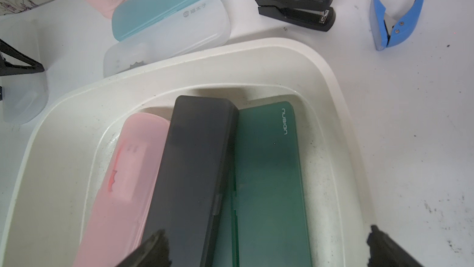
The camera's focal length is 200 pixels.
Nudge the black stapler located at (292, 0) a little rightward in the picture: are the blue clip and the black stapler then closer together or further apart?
closer together

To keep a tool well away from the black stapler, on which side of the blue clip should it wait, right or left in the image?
right

